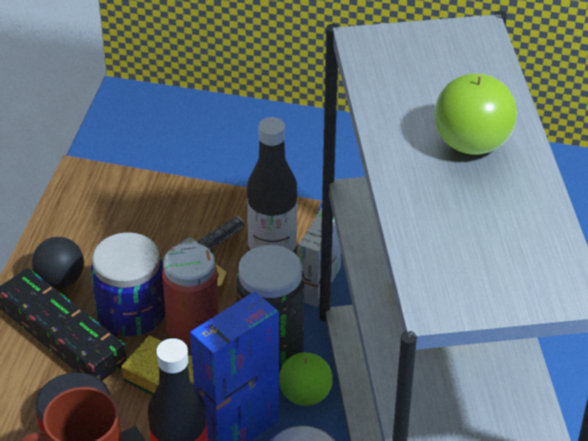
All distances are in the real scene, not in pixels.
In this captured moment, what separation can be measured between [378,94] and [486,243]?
0.218 m

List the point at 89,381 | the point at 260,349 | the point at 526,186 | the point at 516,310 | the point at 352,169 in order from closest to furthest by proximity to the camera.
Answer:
the point at 516,310 < the point at 526,186 < the point at 260,349 < the point at 89,381 < the point at 352,169

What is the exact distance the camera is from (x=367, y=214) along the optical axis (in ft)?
5.473

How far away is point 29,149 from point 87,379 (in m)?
1.391

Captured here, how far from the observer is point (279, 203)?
181.5 centimetres

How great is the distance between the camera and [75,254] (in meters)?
1.869

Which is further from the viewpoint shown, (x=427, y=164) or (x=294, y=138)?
(x=294, y=138)

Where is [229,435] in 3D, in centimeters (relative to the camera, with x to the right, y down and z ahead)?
(-7.1, 23.8, 169.6)

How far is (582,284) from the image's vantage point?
1.308 metres

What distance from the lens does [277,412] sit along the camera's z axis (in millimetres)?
1741

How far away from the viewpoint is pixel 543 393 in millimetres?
1494

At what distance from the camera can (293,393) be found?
174.1cm

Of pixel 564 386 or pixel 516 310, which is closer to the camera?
pixel 516 310

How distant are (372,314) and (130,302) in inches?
13.99

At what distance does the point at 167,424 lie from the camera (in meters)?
1.569

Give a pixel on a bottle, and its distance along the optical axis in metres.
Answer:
(175,399), 1.556 metres

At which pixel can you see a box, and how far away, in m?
[238, 369], 1.632 m

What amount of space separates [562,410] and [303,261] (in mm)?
349

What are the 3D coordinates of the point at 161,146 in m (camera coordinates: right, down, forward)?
(-0.180, -0.100, 2.086)
